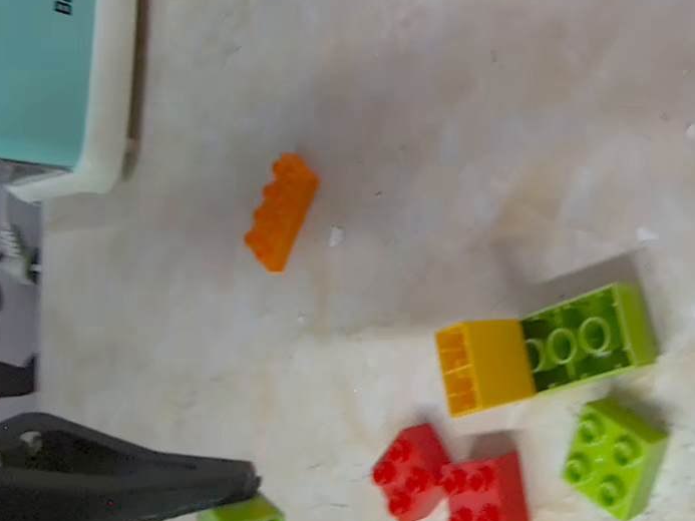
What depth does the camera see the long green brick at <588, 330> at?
around 25.6 cm

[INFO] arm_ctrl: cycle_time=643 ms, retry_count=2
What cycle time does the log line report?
The log line reports a cycle time of 643 ms.

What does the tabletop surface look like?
It is pale and mottled, with faint brownish stains and small white specks.

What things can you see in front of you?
Orange, yellow, red and lime-green toy bricks, a teal-and-white object, and a black gripper finger.

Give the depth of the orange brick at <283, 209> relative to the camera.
around 43.3 cm

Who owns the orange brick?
I can't tell from the photo.

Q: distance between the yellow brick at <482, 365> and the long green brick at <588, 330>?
around 4.5 cm

